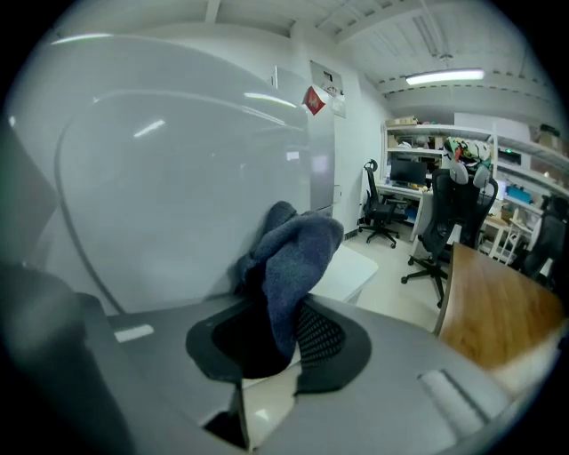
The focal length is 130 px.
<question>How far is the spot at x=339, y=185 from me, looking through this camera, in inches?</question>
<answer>55.4</answer>
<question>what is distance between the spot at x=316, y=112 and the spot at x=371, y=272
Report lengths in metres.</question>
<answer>0.881</answer>
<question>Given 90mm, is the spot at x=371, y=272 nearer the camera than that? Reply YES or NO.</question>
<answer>NO</answer>
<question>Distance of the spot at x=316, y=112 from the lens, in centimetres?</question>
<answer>65.0</answer>
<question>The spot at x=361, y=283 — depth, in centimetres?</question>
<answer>20.1</answer>
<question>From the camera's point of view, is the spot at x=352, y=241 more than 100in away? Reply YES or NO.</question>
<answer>NO</answer>
